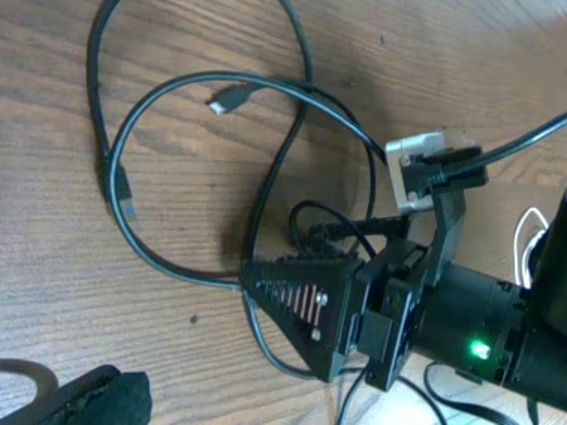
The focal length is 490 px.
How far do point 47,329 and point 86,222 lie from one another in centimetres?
5.4

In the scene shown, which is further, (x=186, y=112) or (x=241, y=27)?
(x=241, y=27)

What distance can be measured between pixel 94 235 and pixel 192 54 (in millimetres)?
121

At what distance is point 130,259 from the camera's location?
280 mm

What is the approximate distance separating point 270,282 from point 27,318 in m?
0.115

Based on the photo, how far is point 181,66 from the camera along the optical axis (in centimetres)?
30.1

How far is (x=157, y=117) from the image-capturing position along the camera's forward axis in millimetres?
291

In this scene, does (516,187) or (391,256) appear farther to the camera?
(516,187)

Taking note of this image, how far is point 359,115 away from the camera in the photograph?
405 mm

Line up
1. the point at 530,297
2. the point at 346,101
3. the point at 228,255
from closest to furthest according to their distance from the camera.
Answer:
the point at 530,297 < the point at 228,255 < the point at 346,101

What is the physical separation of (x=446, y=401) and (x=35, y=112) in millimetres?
436

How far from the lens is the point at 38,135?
9.93 inches

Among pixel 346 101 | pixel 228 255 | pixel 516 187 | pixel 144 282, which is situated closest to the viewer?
pixel 144 282

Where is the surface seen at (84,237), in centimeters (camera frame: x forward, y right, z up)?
(26.4, -9.8, -1.2)

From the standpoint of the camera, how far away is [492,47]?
577 millimetres

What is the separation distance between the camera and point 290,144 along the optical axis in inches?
14.00

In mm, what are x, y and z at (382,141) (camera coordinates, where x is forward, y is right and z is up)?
(424, 88, 63)

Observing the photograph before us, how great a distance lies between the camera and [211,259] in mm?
312

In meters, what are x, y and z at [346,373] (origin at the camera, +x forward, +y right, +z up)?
(0.386, 0.051, -0.129)

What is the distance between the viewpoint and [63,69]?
0.260 m

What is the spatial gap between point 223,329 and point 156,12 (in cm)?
19.3

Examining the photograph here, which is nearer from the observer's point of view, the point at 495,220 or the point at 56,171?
the point at 56,171

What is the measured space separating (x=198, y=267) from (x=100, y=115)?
3.95 inches
